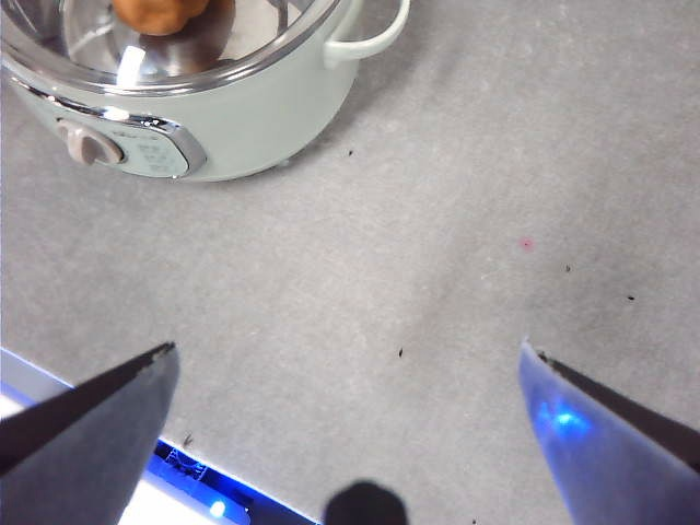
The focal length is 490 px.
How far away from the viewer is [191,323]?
0.373 meters

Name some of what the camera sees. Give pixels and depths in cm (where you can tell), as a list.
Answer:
- pot [252, 120]: 31.1 cm
- orange-brown potato [164, 13]

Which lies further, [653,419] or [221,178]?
[221,178]

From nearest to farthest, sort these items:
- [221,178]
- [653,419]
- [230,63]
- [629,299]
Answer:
[653,419], [230,63], [221,178], [629,299]

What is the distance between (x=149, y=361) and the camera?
9.8 cm

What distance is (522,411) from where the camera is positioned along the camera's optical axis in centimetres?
37.1

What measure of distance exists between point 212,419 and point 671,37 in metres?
0.516

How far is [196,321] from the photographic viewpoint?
14.70 inches

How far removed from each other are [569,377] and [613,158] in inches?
15.27

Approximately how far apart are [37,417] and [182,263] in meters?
0.324

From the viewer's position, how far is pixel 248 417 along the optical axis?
35.9cm

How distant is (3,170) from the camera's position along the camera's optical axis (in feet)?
1.287

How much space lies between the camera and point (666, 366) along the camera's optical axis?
0.384 meters

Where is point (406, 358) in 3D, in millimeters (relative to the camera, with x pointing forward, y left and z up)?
(375, -36, -74)

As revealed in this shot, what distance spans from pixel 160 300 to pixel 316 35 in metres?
0.223

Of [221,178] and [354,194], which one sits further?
[354,194]

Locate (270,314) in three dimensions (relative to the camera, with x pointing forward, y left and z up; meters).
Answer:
(0.378, 0.067, -0.041)

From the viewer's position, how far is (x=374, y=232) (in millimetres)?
397
